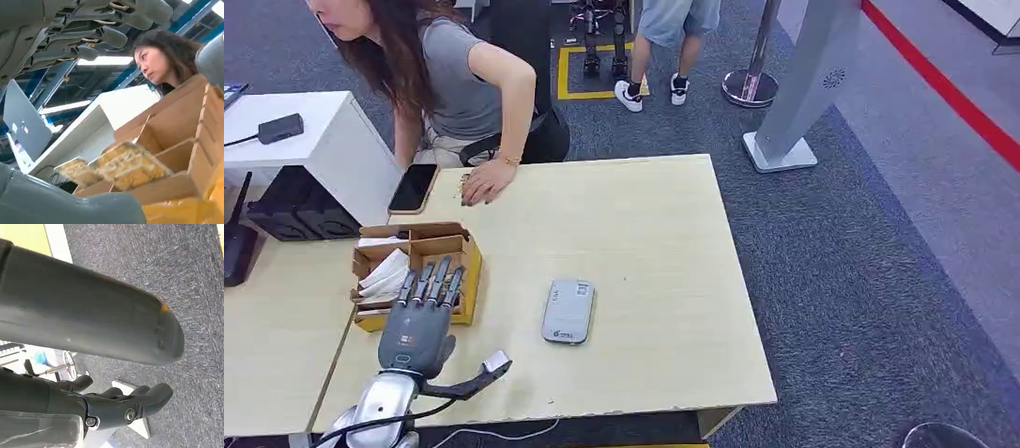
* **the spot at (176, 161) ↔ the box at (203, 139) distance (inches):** 1.1
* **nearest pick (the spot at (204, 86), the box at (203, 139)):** box at (203, 139)
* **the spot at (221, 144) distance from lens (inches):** 6.2
